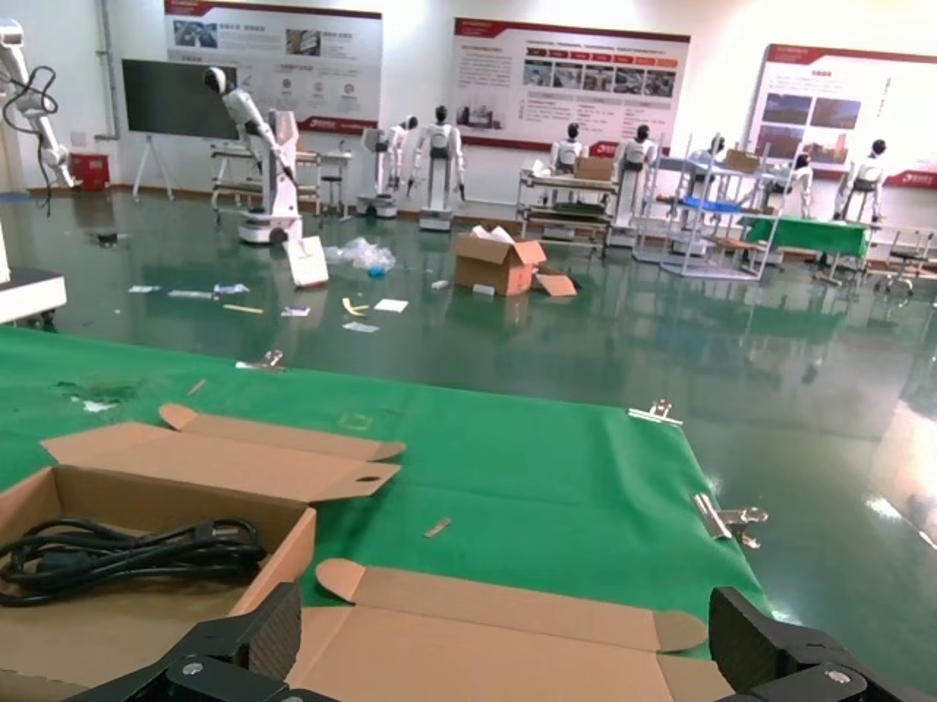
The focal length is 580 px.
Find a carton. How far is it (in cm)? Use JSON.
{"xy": [495, 263], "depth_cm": 455.4}
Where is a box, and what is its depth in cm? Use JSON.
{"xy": [431, 636], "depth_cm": 42.4}
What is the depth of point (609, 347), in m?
3.71
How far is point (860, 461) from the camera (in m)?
2.58
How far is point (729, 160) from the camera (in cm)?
566.8
